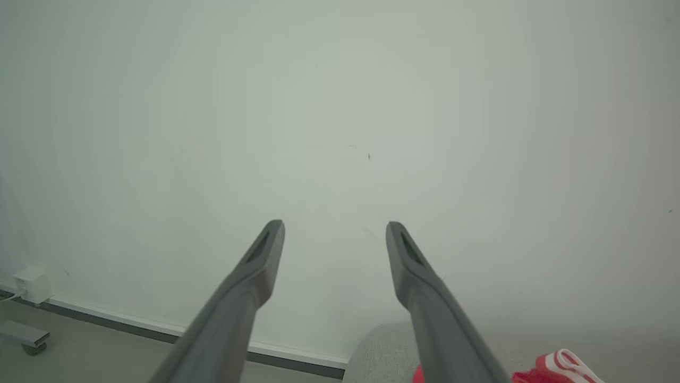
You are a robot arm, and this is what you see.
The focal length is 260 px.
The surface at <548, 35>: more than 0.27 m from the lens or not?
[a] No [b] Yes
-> [b]
